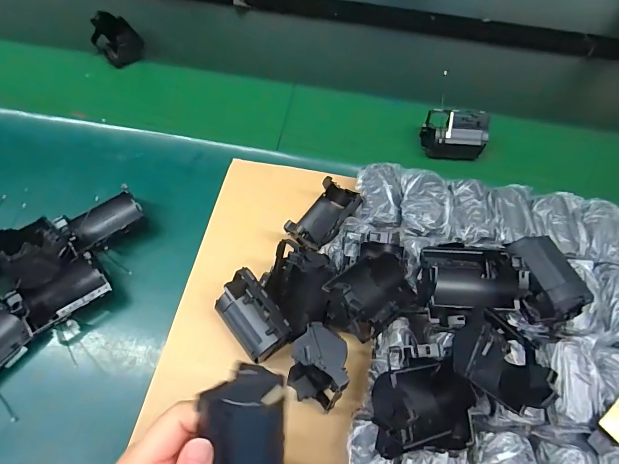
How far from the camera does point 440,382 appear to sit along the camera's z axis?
28.9 centimetres

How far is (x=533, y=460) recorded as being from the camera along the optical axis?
266mm

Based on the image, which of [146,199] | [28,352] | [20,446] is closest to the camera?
[20,446]

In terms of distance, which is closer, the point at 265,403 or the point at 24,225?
the point at 265,403

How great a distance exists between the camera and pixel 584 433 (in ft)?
0.927

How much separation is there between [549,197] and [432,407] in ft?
0.770

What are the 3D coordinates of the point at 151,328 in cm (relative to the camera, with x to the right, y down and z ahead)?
(-14.7, 9.0, 34.7)

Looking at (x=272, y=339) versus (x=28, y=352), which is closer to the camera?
(x=272, y=339)

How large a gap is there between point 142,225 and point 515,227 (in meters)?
0.372

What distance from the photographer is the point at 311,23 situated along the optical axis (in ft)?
2.130

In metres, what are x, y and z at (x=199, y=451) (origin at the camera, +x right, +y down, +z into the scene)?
(-0.061, 0.121, 0.205)

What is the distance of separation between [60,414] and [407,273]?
32.0 centimetres

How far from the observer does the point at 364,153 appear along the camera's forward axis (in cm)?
55.4

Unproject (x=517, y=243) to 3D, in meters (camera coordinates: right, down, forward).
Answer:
(0.184, 0.010, 0.329)

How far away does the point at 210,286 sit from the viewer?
0.373m

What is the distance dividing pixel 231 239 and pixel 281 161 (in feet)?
0.379

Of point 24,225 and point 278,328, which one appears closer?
point 278,328

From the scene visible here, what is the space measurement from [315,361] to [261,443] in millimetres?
68

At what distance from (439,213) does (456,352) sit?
141 mm

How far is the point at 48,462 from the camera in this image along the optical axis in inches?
11.81

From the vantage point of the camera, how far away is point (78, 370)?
0.327 m

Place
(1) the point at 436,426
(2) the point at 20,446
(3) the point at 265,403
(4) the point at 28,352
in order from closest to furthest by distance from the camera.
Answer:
(3) the point at 265,403 → (1) the point at 436,426 → (2) the point at 20,446 → (4) the point at 28,352

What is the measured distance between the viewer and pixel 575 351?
11.81 inches
